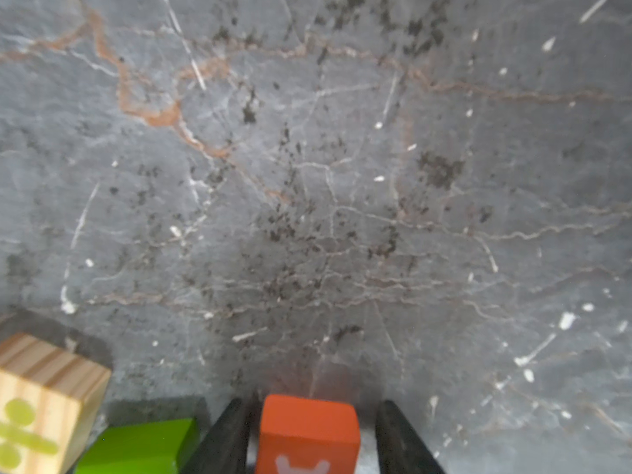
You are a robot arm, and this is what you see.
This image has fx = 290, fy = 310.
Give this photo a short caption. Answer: Colorful blocks on a cracked grey surface
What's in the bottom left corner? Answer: A wooden block with green markings
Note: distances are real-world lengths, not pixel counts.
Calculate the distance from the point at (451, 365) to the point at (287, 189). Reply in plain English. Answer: I'd say 0.075 m.
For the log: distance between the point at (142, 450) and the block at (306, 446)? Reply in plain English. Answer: 0.050 m or so.
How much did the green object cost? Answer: Can't tell from a photo
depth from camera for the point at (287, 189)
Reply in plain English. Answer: Close to 0.084 m.
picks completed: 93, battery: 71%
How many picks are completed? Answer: 93 picks
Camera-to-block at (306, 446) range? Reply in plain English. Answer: The block at (306, 446) sits about 0.080 m away.
